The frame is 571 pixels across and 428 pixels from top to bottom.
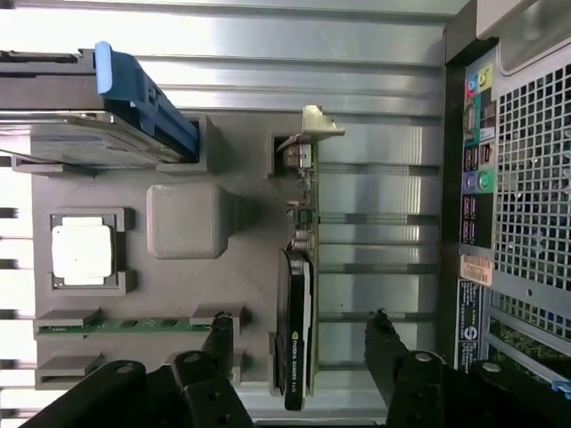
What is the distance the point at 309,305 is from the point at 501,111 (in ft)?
0.564

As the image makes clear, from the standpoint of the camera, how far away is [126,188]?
0.265 metres

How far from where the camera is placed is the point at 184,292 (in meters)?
0.272

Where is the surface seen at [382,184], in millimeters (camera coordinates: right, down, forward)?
(78, -27, 280)

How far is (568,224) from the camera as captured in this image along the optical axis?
0.168 m

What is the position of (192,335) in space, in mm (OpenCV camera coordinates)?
(-70, 89, 266)

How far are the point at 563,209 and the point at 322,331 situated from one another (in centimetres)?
18.1

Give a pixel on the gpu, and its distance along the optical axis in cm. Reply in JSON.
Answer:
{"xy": [299, 294], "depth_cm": 19.7}

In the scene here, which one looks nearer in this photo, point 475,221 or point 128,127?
point 128,127

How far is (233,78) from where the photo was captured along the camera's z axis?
274 mm

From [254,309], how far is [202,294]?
1.68 inches

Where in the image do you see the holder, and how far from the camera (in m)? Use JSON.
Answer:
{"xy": [178, 142], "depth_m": 0.197}

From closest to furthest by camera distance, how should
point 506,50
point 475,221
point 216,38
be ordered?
point 506,50, point 475,221, point 216,38

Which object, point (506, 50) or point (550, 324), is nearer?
point (550, 324)

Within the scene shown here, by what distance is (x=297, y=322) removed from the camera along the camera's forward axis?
0.198 m

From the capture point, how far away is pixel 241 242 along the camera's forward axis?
10.75 inches

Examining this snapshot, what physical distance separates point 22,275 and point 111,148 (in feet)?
0.564

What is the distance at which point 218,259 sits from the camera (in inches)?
10.73

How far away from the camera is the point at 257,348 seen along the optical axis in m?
0.275
